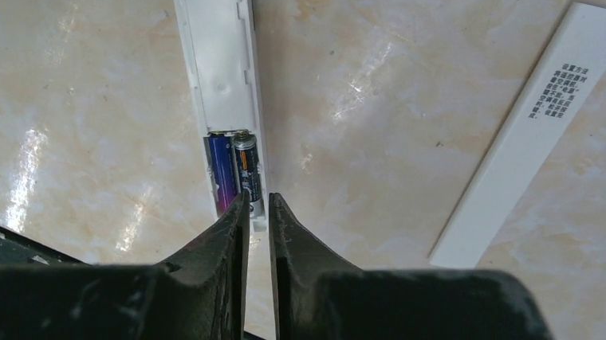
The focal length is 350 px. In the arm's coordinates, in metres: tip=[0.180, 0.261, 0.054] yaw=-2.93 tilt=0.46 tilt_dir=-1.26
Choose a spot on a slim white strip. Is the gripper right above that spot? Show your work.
Slim white strip: pixel (572, 65)
Spot straight below the gripper: (261, 176)
Offset right in the picture ≈ 0.141 m
Offset up in the picture ≈ 0.053 m
Picture right, in the arm's axes = (cos(yaw), sin(yaw)) = (cos(-2.93), sin(-2.93)) = (-0.978, -0.210)
Picture up, in the arm's axes = (-sin(yaw), cos(yaw)) = (0.210, -0.978)
Move = offset right × picture right + offset up × picture up = 0.141 × (-0.978, -0.210) + 0.053 × (0.210, -0.978) = (-0.127, -0.081) m
New position = tip + move = (0.180, 0.261) + (-0.127, -0.081) = (0.053, 0.180) m
Distance to move = √((-0.127)² + (-0.081)²) = 0.151 m
Lined up (within 0.02 m)? 0.151 ≥ 0.02, so no
